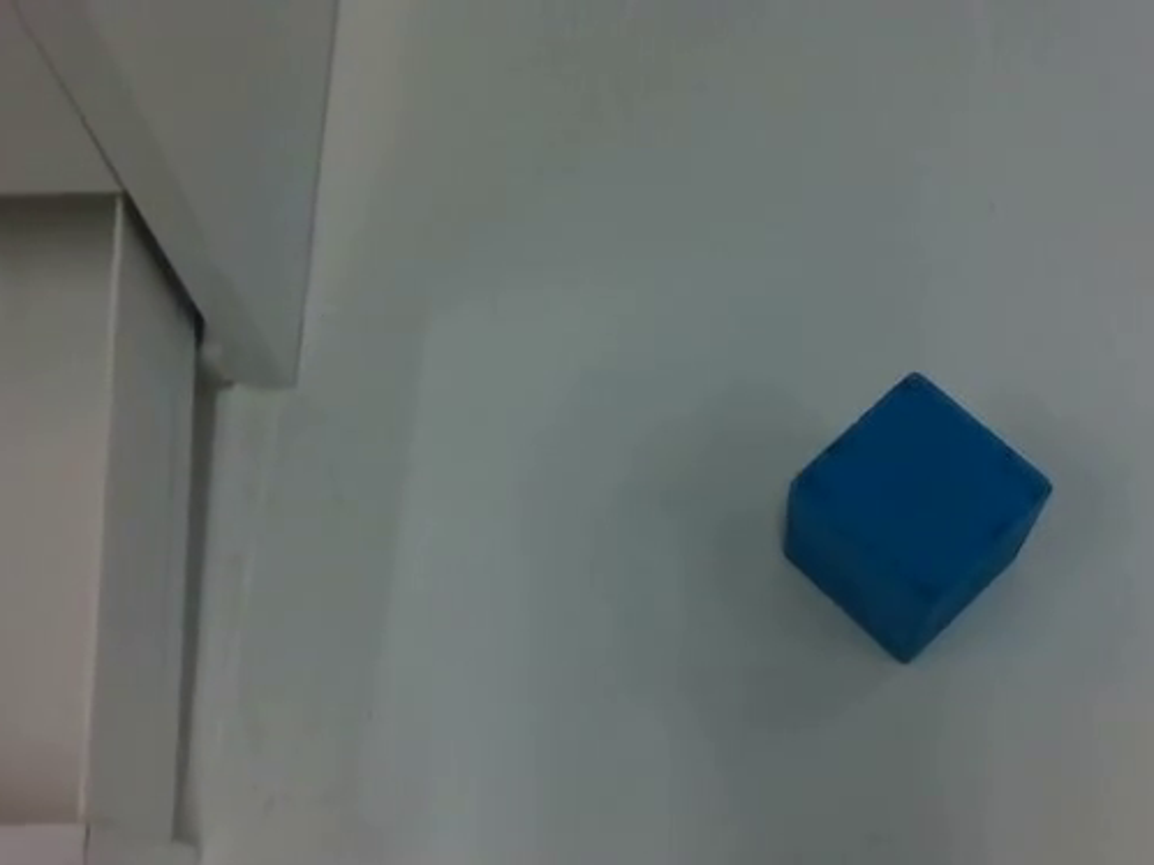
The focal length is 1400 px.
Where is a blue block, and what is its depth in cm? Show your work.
Location: (914, 509)
Endpoints: (828, 594), (990, 432)
Apparent size = sqrt((990 - 828)**2 + (594 - 432)**2) = 229 px
Physical size ~ 6.3 cm
Depth = focal length * physical size / apparent size = 1400 * 6.3 / 229 = 38.5 cm
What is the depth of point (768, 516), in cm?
41.4
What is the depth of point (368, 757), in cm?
38.9
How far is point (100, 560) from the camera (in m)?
0.339
